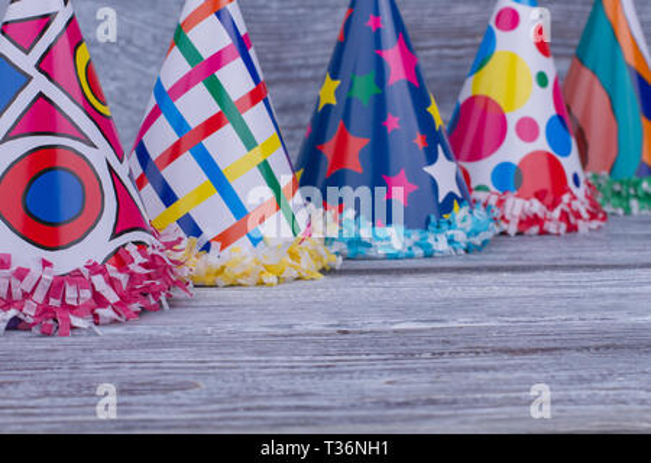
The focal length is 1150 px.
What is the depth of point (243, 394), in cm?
50.5
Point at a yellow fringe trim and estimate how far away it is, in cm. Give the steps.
Pixel: (259, 264)
Opposite edges: (190, 268), (340, 259)
Size in the image = √((340 − 190)² + (268 − 259)²) = 150 px
Actual size ≈ 8.9 cm
Distance from the camera = focal length × actual size / size in the image = 1150 × 8.9 / 150 = 68.2 cm
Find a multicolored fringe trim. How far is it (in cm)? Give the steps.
Pixel: (415, 240)
Opposite edges: (329, 245), (496, 230)
Size in the image = √((496 − 329)² + (245 − 230)²) = 168 px
Actual size ≈ 11.2 cm
Distance from the camera = focal length × actual size / size in the image = 1150 × 11.2 / 168 = 76.7 cm
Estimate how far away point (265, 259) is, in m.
0.678
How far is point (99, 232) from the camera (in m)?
0.611
